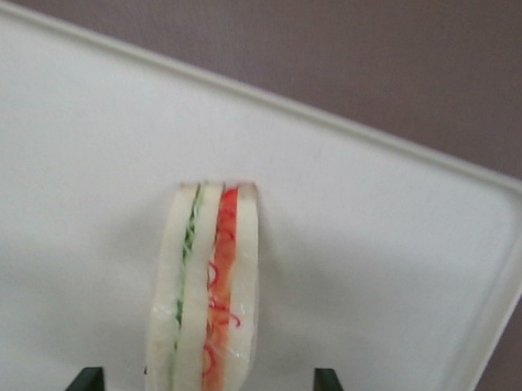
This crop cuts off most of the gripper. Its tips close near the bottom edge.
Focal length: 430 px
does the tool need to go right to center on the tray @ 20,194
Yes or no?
No.

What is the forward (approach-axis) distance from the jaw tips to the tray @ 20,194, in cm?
In the pointing direction, the distance still to close between the jaws and the tray @ 20,194 is 10.3 cm.

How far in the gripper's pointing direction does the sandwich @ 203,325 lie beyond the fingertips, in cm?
The forward offset of the sandwich @ 203,325 from the gripper's fingertips along the gripper's pointing direction is 4.3 cm.

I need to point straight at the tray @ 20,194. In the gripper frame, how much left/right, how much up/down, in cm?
The alignment correction needed for the tray @ 20,194 in the gripper frame is 12.1 cm left and 6.6 cm up.

